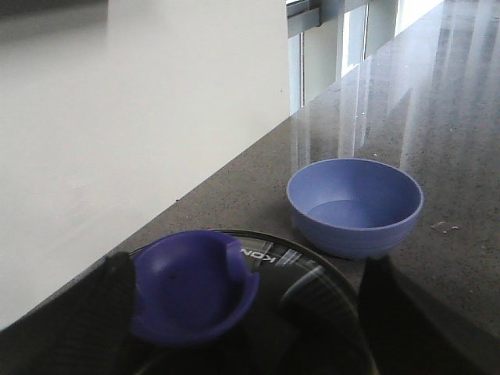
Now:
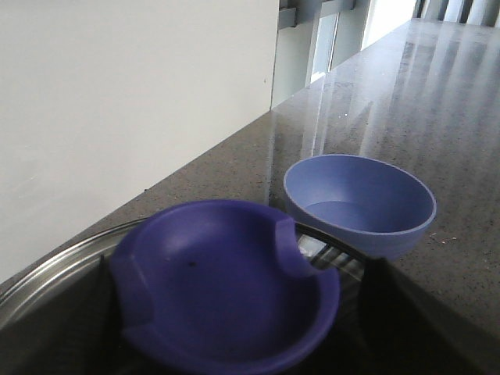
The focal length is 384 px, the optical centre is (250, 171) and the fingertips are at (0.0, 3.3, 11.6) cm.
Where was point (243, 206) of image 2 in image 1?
[206, 235]
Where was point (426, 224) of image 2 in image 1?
[410, 218]
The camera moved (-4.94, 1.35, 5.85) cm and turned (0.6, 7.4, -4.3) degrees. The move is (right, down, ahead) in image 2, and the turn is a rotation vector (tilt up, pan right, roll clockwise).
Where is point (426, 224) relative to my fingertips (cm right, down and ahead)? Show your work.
Same point in image 1: (410, 218)
Lens distortion: small
Without the rotation = (410, 218) rotated by (-0.6, -7.4, 4.3) degrees = (351, 230)
Parallax in x = 351 - 426 = -75 px
Pixels from centre = 351 - 250 = 101 px
Depth = (focal length * move right - pixels from centre * move ahead) / parallax = (384 * (-4.94) - 101 * 5.85) / (-75) = (-1896.96 - 590.85) / (-75) = -2487.81 / (-75) = 33.2 cm
Right of the camera: about 15.0 cm
Down from the camera: about 4.5 cm
From the fingertips = (right, down, depth) - fingertips = (15.0, 4.5, 33.2) - (0.0, 3.3, 11.6) = (15.0, 1.2, 21.6) cm
Would closing now pinch that exact spot? no
